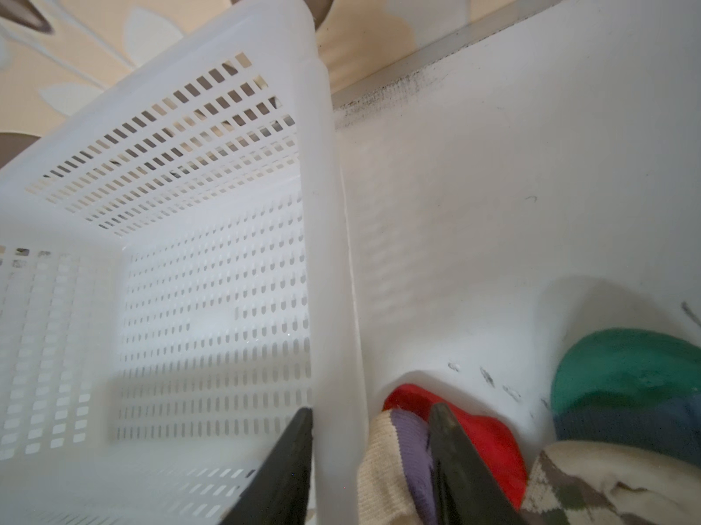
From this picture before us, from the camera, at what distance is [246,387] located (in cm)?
22.3

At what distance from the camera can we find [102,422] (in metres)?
0.274

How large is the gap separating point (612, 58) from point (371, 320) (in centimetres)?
21.0

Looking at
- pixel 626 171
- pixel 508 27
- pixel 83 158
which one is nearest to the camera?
pixel 626 171

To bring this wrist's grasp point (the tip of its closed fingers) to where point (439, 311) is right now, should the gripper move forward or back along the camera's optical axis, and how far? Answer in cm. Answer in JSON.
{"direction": "forward", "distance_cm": 8.7}

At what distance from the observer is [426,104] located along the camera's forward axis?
21.9 centimetres

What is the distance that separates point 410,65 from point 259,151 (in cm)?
13.6

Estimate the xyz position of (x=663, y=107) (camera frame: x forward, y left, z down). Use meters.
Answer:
(0.153, -0.172, -0.079)

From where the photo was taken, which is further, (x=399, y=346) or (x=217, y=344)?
(x=217, y=344)

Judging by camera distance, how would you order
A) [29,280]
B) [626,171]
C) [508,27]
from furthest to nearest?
[29,280]
[508,27]
[626,171]

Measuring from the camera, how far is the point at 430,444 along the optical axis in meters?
0.095

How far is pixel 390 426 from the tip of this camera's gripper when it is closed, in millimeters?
86

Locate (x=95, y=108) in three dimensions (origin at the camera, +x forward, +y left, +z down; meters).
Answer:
(0.198, 0.165, -0.094)

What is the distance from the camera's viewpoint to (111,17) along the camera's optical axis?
20.8 cm

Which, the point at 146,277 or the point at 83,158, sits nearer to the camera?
the point at 83,158

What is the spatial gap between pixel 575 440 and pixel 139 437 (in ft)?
1.037

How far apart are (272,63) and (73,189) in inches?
8.17

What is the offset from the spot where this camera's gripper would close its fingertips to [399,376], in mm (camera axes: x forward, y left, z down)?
(89, -27, 17)

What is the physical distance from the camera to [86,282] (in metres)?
0.294

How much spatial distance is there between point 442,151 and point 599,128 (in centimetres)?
9.0

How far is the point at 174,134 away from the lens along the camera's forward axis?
214 millimetres

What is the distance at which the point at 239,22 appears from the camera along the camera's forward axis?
6.13 inches

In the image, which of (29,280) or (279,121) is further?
(29,280)

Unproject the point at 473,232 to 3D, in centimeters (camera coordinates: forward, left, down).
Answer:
(18.4, -7.9, -1.8)

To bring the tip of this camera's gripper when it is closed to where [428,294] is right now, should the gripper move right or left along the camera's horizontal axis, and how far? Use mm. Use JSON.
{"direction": "right", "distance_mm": 46}

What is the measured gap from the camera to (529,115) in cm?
18.4

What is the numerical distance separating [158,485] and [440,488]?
0.215m
